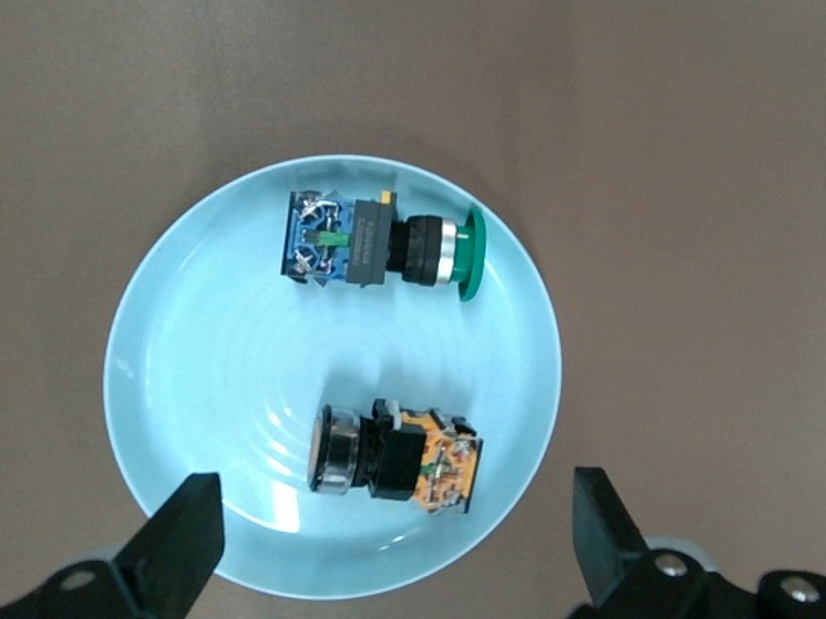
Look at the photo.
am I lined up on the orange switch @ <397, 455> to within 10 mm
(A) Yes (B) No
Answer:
(B) No
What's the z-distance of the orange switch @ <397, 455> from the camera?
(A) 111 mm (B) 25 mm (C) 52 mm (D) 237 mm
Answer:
(D) 237 mm
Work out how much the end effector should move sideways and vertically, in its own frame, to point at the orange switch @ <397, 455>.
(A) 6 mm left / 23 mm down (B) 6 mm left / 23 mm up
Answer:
(A) 6 mm left / 23 mm down
